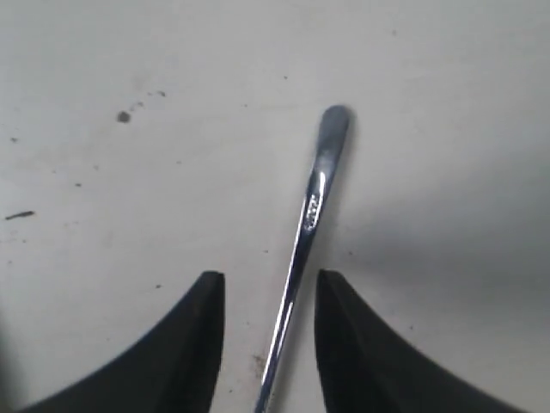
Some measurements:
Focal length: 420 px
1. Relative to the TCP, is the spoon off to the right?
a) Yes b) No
a
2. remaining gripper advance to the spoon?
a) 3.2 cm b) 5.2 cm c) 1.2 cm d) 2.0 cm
b
